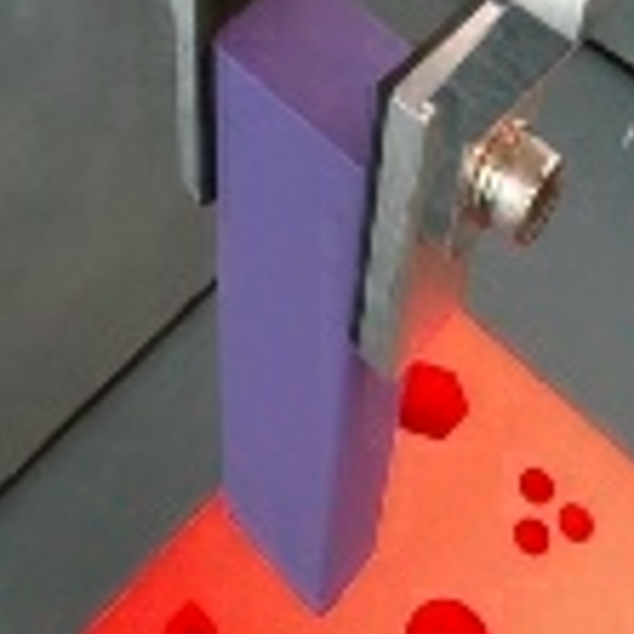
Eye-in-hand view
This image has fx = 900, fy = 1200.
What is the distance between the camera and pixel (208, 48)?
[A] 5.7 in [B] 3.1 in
[A]
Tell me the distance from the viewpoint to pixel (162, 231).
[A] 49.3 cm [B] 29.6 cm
[A]
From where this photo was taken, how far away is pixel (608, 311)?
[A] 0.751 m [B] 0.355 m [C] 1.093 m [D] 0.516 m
[D]
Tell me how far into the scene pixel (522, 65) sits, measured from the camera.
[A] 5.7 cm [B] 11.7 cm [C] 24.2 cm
[B]
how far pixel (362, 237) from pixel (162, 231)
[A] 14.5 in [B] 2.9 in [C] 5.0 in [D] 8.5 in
[A]
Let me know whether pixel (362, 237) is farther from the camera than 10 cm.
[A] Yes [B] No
[A]
